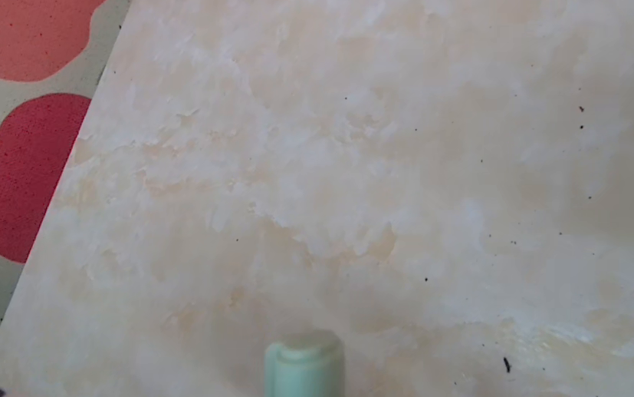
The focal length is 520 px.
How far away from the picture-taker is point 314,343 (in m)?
0.09

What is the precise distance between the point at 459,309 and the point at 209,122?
9.44 inches

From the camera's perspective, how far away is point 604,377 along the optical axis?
228 millimetres

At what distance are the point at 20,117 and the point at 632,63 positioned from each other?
0.55m

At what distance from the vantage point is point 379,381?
0.28 m

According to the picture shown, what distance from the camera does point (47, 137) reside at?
558mm

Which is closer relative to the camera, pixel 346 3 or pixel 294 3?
pixel 346 3

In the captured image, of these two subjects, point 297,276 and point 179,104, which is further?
point 179,104

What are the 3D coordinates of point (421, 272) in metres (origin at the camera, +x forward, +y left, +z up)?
(0.285, -0.057, -0.037)

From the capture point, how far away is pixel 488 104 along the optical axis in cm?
28.2

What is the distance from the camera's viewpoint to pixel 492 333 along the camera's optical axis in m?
0.26

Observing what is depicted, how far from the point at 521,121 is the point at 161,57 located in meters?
0.34

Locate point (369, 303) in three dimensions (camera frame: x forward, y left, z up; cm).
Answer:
(29.8, -3.0, -5.5)

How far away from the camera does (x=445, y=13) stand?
31.0 cm

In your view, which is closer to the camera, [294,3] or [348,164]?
[348,164]

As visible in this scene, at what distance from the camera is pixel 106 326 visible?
0.42 metres

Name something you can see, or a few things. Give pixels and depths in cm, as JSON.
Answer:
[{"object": "pale green cap", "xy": [309, 372], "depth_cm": 9.2}]

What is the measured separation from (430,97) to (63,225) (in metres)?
0.38
